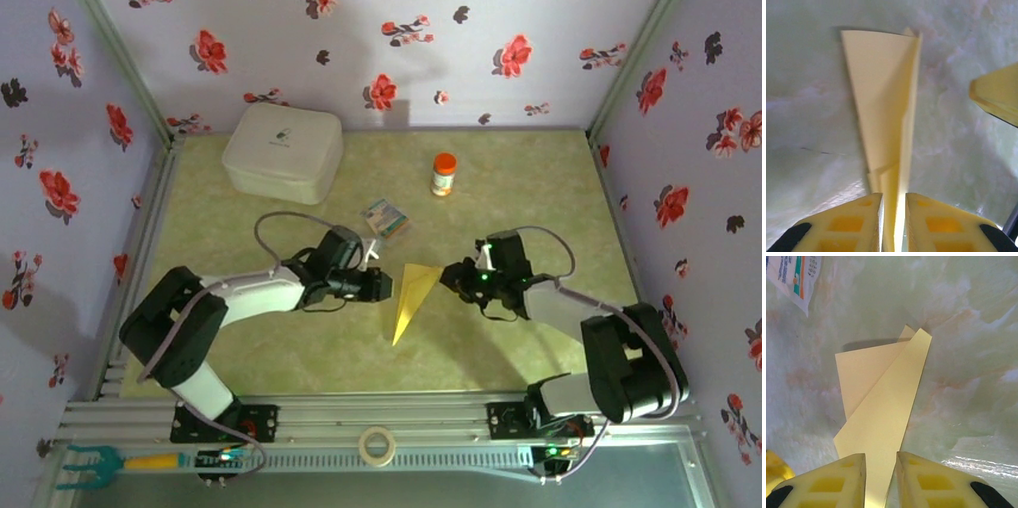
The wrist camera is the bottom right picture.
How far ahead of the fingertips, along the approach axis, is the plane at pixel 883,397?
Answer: 6 cm
